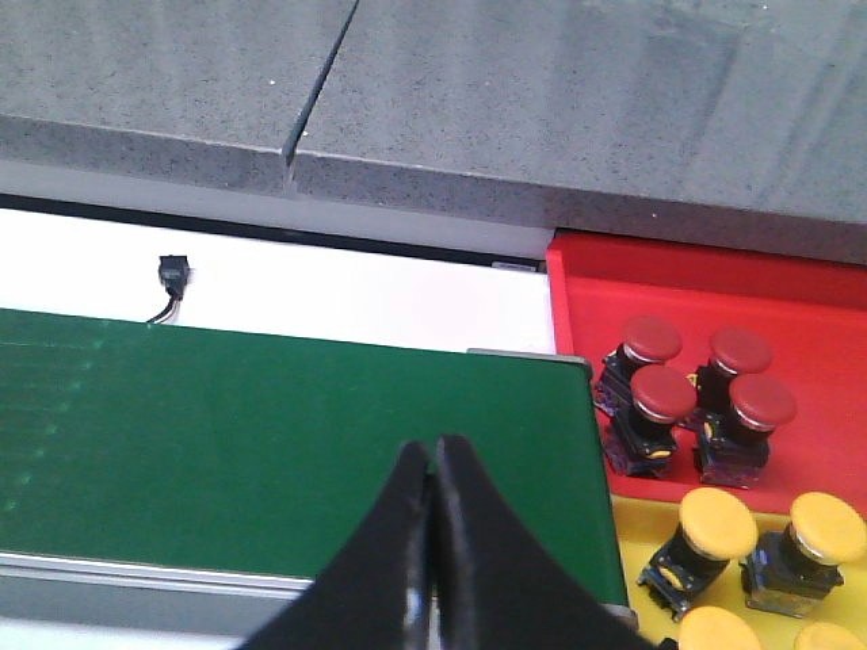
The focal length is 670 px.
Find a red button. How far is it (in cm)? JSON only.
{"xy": [664, 393], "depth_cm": 39.0}
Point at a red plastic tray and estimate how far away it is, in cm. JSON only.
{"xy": [805, 305], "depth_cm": 57.8}
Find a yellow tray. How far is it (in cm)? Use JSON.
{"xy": [645, 522], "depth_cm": 39.9}
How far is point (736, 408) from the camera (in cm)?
40.1
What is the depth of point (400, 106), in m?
0.579
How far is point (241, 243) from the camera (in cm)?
57.4
